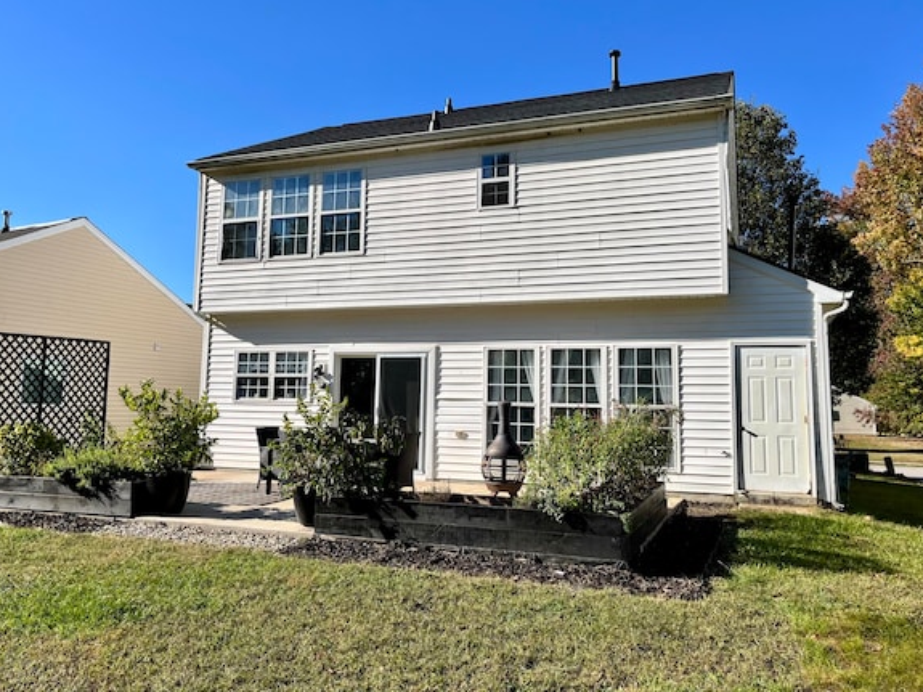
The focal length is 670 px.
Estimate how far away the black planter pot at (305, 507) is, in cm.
639.5
